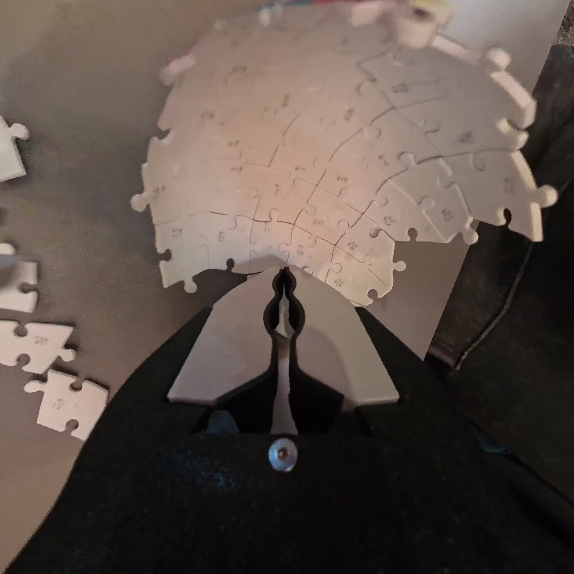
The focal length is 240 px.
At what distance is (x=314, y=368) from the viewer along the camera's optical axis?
7.1 centimetres

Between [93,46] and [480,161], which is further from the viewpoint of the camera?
[93,46]

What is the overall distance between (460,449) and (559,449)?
0.775 ft

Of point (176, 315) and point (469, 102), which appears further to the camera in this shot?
point (176, 315)

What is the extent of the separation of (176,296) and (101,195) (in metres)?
0.060

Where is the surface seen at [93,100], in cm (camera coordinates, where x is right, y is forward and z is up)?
(-9.2, 11.5, 8.9)

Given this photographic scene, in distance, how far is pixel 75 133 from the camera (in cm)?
11.4

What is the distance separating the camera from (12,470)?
117 millimetres

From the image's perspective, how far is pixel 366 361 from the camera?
0.241 ft

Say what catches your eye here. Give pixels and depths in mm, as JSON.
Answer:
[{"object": "half-built puzzle ball", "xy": [326, 161], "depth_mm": 102}, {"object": "grey table", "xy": [77, 93], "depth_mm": 112}]

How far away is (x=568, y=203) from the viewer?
0.703ft

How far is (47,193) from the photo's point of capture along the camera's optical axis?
4.42 inches

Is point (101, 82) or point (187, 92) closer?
point (187, 92)

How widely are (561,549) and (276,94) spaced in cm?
35.5

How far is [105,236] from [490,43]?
0.972 ft

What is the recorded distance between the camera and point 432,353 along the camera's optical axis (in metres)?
0.267

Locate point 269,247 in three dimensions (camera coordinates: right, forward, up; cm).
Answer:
(-1.0, 13.0, 2.1)

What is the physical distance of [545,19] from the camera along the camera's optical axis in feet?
0.638
